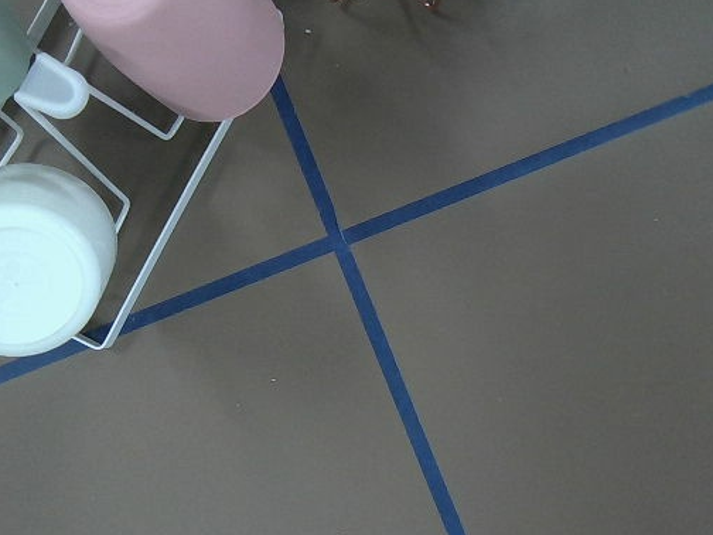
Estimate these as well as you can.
Q1. quick q: the surface at 515,479 under 94 cm from the cam?
A1. yep

Q2. How much distance separates the camera from the surface at 384,227? (Unit: cm) Use a full sentence.
A2. From where the picture was taken, the surface at 384,227 is about 40.5 cm away.

Q3. How far is the surface at 706,78 away from the surface at 44,254? (Unit: cm) Use a full sentence.
A3. As the crow flies, the surface at 706,78 to the surface at 44,254 is 39.6 cm.

Q4. What's the range from the camera to the surface at 357,118? (Unit: cm) Use a full sentence.
A4. The range from the camera to the surface at 357,118 is 40.9 cm.

Q5. How far is the surface at 706,78 from where the picture was taken? (Unit: cm) Use a full sentence.
A5. The camera sees the surface at 706,78 at a depth of 42.0 cm.

Q6. Is the surface at 12,159 more in the foreground than the surface at 44,254?
A6. nope

Q7. Q: distance between the surface at 357,118 and the surface at 384,227? (Unit: cm) Use a full sentence.
A7. A straight line from the surface at 357,118 to the surface at 384,227 would be 7.0 cm long.

